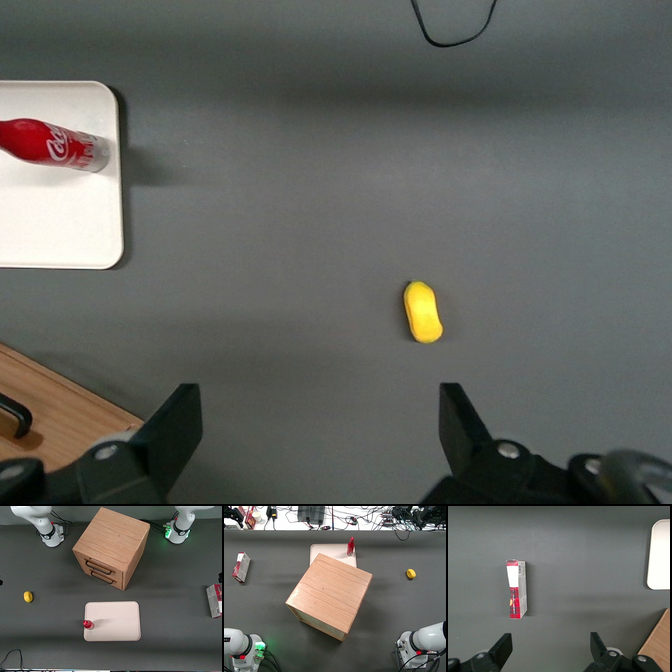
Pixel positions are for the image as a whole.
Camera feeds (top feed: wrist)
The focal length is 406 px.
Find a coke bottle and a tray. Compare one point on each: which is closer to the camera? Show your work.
Coke bottle: pixel (53, 143), depth ~ 47.2 cm
Tray: pixel (63, 225), depth ~ 59.1 cm
Compare the depths: 47.2 < 59.1
Closer: coke bottle
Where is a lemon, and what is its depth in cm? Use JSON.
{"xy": [423, 311], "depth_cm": 54.2}
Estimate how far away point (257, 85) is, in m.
0.564
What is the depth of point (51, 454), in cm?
49.3
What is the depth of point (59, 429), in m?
0.530
